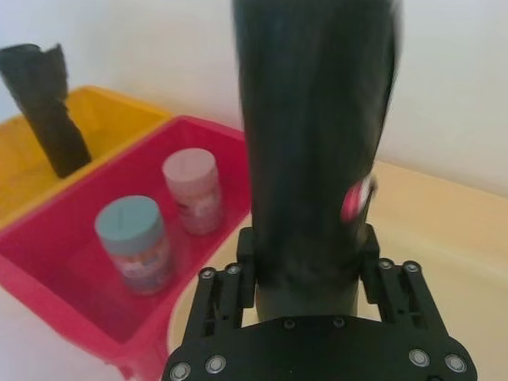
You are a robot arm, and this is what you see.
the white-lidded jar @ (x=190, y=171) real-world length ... 9 cm.
